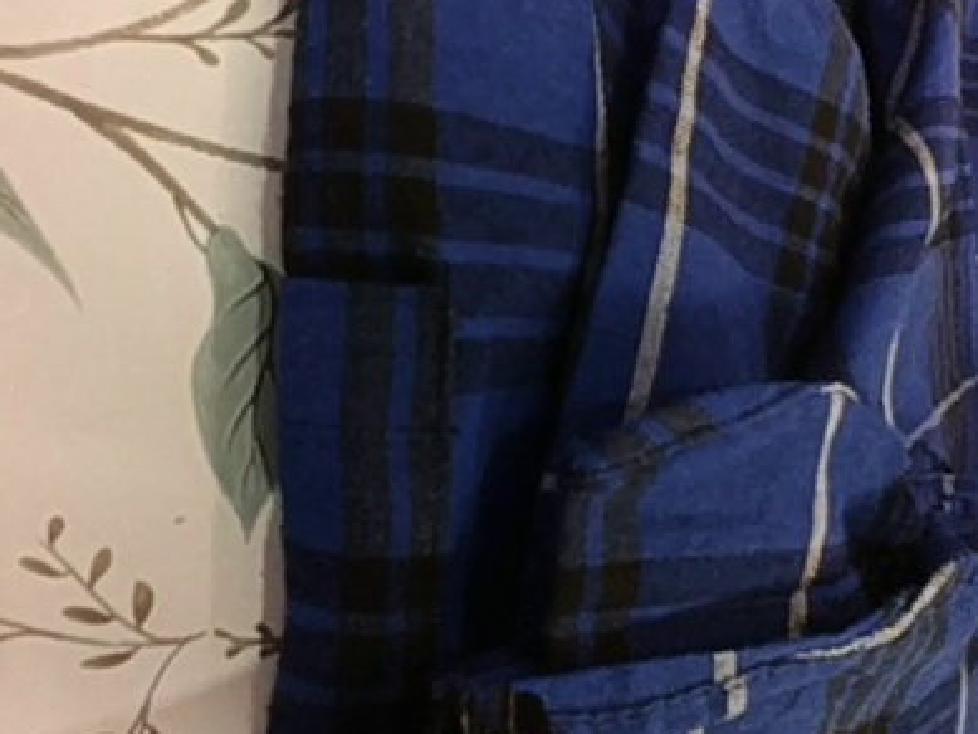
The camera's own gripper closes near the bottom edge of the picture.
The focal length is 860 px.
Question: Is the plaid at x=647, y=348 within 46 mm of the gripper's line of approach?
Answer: yep

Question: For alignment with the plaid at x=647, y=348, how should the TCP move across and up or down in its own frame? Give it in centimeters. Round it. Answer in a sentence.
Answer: To line the gripper up with the plaid at x=647, y=348 in its own frame, it should move 2 cm right and 2 cm up.

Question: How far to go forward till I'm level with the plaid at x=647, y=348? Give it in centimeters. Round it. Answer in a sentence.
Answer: The forward offset of the plaid at x=647, y=348 from the gripper's fingertips along the approach axis is 5 cm.

